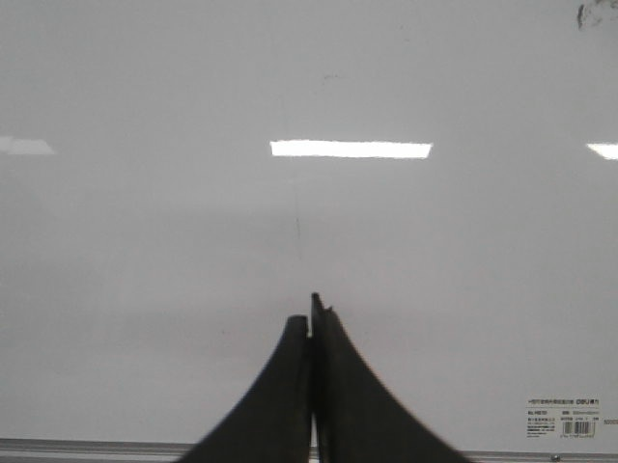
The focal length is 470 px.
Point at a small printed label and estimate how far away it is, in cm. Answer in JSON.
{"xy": [562, 418], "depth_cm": 32.6}
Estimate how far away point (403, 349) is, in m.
0.322
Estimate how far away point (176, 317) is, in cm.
32.2
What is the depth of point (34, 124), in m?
0.311
